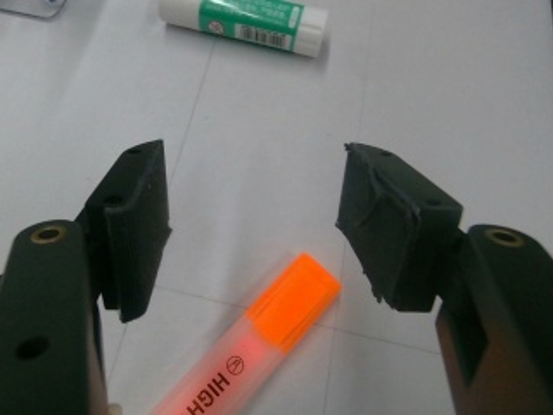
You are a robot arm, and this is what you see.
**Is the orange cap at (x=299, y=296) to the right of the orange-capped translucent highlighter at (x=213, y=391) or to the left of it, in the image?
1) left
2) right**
2

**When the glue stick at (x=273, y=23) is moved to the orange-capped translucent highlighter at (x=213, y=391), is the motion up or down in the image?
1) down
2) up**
1

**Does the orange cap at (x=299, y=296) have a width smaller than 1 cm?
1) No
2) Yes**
1

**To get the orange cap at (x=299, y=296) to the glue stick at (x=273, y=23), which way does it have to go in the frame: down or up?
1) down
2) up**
2

